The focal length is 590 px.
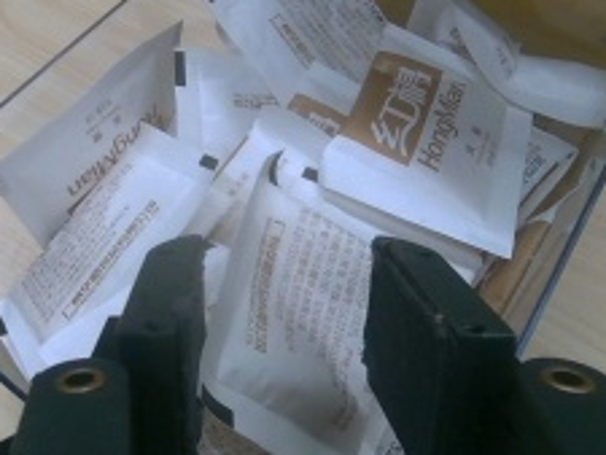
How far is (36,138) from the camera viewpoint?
0.137m

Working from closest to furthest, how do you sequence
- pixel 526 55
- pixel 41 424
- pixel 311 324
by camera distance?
pixel 41 424
pixel 311 324
pixel 526 55

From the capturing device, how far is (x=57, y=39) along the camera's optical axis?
0.251 meters

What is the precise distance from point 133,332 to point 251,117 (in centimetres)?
10.6

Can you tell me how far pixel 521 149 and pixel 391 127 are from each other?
0.040 meters

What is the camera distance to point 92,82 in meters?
0.153

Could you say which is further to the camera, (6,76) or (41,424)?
(6,76)

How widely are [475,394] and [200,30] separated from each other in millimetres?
136

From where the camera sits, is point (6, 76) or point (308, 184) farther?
point (6, 76)

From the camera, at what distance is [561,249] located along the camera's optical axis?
0.135 metres

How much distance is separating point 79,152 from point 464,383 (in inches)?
4.68

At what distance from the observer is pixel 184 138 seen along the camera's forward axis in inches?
6.20

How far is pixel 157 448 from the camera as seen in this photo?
7.1 cm

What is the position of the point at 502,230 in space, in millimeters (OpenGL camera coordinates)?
(47, -1, -147)

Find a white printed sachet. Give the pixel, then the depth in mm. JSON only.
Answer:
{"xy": [289, 310], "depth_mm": 122}

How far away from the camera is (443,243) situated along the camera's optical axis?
0.145 metres

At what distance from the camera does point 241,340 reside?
115 millimetres

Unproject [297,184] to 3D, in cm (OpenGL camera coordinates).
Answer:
(-0.2, 1.1, -14.7)

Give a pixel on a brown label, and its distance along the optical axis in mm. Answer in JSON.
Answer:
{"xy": [391, 106], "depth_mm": 158}
